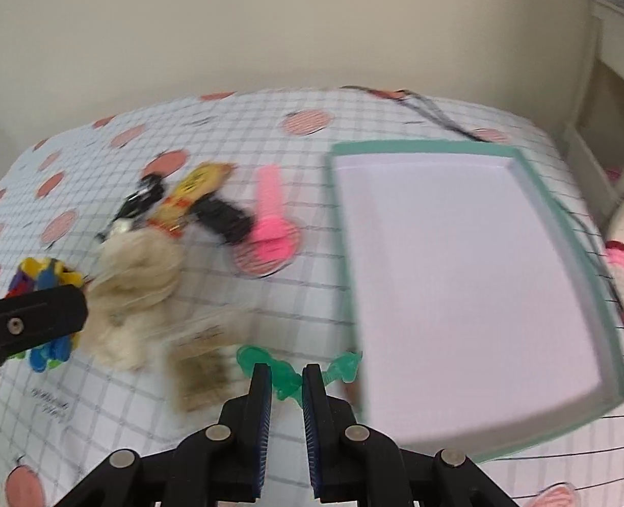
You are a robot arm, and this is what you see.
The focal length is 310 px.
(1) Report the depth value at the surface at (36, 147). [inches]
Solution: 23.3 inches
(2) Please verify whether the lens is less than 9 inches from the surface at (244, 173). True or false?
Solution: false
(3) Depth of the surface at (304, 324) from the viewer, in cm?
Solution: 22.8 centimetres
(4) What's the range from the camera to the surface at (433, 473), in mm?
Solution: 58 millimetres
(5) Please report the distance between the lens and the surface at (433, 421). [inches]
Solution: 6.9 inches
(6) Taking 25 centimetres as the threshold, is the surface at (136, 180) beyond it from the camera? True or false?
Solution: true
